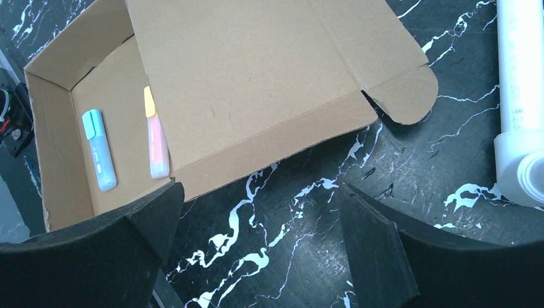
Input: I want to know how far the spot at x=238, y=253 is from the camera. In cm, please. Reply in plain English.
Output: The spot at x=238, y=253 lies at roughly 27.9 cm from the camera.
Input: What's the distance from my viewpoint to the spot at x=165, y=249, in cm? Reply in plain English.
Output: The depth of the spot at x=165, y=249 is 12.5 cm.
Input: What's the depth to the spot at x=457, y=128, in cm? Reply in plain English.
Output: The spot at x=457, y=128 sits 22.4 cm from the camera.
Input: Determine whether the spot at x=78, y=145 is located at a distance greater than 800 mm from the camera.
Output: no
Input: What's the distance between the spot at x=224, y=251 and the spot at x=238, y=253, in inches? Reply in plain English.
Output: The 3D distance between the spot at x=224, y=251 and the spot at x=238, y=253 comes to 0.7 in.
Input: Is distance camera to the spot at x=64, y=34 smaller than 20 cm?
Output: no
